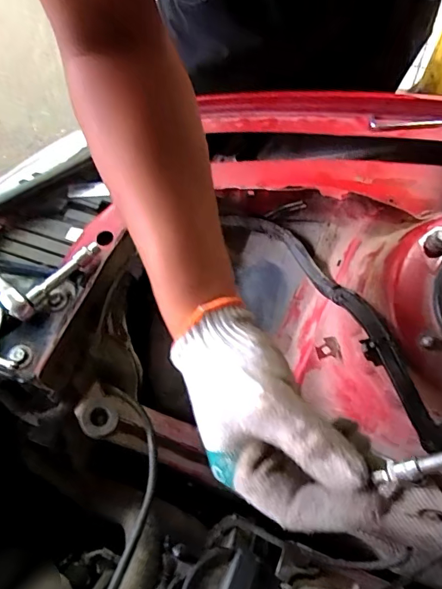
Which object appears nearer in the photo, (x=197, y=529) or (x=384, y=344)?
(x=384, y=344)

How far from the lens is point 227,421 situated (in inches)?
9.95

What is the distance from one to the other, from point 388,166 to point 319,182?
74 mm

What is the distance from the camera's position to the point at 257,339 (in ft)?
0.899

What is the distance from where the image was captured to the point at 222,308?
0.294 m

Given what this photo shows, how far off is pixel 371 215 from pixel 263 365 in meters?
0.251

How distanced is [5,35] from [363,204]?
169.1 centimetres

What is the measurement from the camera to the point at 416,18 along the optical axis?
551 mm

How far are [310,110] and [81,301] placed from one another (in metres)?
0.339

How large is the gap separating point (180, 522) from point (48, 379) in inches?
12.86

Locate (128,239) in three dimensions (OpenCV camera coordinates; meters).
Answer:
(-0.105, -0.060, 0.502)

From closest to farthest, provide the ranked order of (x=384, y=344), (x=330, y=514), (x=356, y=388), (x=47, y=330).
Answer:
(x=330, y=514), (x=384, y=344), (x=356, y=388), (x=47, y=330)

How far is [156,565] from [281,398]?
35.6 cm

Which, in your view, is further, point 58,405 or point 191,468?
point 191,468

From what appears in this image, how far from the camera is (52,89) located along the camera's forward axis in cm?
156.4

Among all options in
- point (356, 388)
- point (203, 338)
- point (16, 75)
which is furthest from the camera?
point (16, 75)

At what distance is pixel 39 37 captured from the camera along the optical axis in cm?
161.9

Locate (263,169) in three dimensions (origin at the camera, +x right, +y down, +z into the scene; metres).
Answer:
(0.050, -0.143, 0.517)

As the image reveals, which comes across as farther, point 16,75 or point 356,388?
point 16,75

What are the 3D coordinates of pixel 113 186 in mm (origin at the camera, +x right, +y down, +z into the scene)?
(-81, -81, 338)

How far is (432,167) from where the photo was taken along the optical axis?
0.466 m

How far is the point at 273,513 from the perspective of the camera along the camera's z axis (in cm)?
23.8

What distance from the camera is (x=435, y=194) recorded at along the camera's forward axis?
453mm
